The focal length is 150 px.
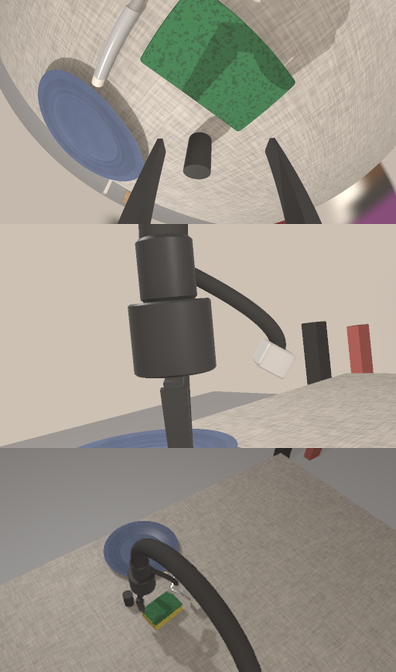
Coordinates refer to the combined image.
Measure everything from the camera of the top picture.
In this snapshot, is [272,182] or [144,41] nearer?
[144,41]

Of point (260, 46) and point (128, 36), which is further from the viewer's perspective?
point (128, 36)

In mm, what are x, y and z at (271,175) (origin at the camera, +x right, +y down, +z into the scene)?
(139, 121, 236)

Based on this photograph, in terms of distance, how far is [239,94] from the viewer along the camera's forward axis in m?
0.11

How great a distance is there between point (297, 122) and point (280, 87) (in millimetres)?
97

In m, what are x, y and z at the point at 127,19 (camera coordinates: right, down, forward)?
(-0.062, -0.083, 0.101)

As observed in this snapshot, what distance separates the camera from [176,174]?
0.824ft

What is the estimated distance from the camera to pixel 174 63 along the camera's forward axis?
102mm

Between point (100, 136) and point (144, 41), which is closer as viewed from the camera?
point (144, 41)

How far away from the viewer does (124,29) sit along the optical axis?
4.23 inches

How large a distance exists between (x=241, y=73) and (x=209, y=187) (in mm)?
251

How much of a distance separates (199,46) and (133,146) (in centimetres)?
16.9

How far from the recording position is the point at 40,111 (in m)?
0.21

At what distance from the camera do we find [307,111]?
155mm

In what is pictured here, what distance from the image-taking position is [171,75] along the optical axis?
4.22 inches

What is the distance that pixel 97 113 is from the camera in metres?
0.18

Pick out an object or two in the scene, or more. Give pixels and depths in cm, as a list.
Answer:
- cylinder (198,156): 15.3 cm
- marker (115,40): 11.2 cm
- plate (88,126): 20.1 cm
- sponge (217,61): 9.9 cm

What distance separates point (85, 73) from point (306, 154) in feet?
1.21
